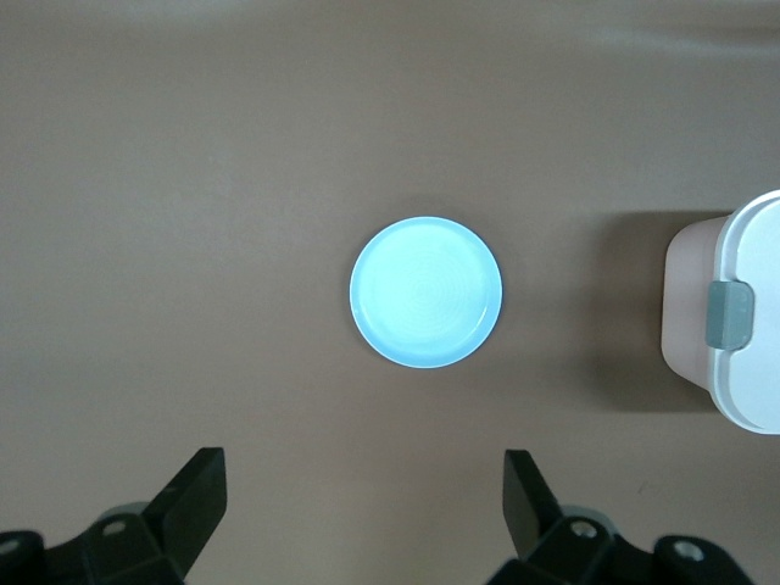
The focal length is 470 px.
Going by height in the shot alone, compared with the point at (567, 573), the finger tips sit higher.
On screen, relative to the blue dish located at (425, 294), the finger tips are lower.
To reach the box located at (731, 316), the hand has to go right.
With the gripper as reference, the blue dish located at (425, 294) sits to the right.
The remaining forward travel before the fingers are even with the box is 28.2 centimetres.
